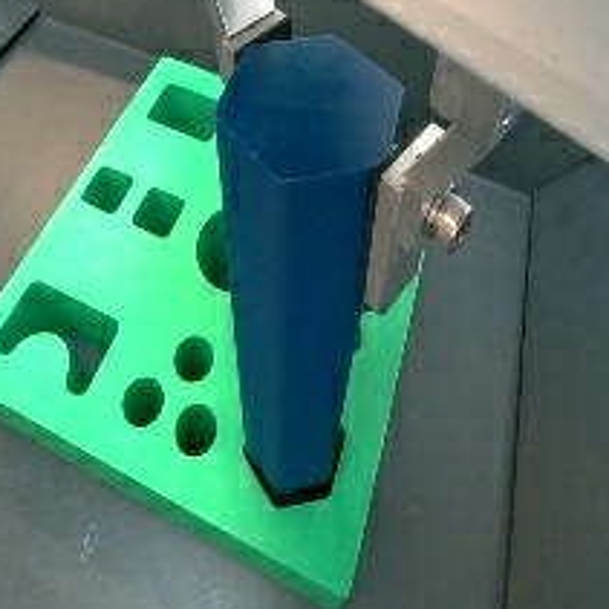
| camera depth of the surface at x=249, y=50 | 14.1 centimeters |
| distance camera to the surface at x=333, y=275 | 14.0 centimeters |
| farther item, the surface at x=38, y=62 vs the surface at x=494, y=529 | the surface at x=38, y=62 |
